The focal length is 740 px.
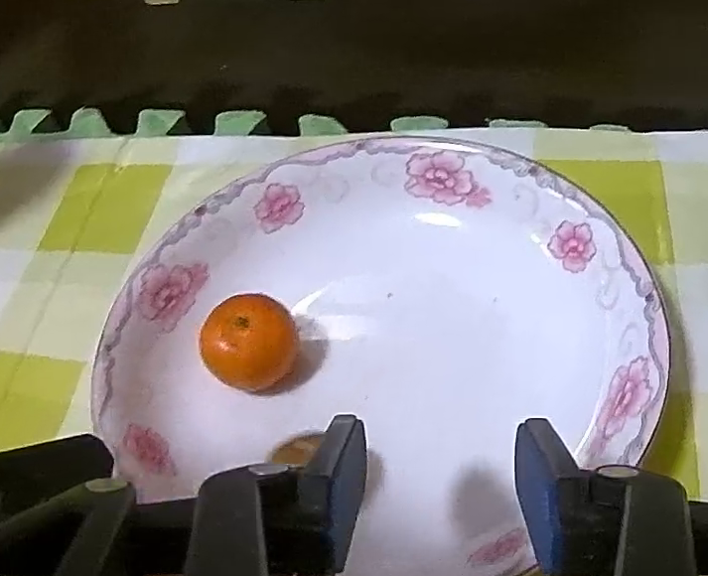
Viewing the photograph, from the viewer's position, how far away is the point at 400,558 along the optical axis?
0.204 metres

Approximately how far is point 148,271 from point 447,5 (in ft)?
0.553

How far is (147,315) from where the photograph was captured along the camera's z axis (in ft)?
0.852

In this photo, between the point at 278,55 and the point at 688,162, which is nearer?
the point at 688,162

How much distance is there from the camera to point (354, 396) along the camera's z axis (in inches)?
9.80

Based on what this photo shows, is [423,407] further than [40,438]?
No

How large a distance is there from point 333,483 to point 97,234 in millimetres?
253

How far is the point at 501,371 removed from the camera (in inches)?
9.61

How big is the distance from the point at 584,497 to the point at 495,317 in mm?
160

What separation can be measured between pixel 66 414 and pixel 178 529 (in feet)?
0.646

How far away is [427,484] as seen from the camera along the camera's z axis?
22.3 centimetres

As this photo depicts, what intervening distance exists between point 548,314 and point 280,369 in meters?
0.094

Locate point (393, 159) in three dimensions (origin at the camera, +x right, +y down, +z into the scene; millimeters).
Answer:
(15, -51, 289)

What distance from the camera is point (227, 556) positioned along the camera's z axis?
7.7 cm

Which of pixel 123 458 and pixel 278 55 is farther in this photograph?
pixel 278 55

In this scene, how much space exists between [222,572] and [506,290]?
203mm

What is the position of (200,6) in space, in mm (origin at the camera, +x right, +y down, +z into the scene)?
(-77, -134, 334)

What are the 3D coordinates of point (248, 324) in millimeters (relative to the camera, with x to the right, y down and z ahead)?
(-35, 12, 244)

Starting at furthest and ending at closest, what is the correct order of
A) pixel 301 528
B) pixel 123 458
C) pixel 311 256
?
pixel 311 256 → pixel 123 458 → pixel 301 528

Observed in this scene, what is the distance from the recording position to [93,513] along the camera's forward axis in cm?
8.6

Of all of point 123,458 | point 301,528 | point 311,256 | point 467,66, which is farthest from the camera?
point 467,66

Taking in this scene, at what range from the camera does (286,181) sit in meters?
0.291

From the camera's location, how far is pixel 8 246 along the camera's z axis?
335mm
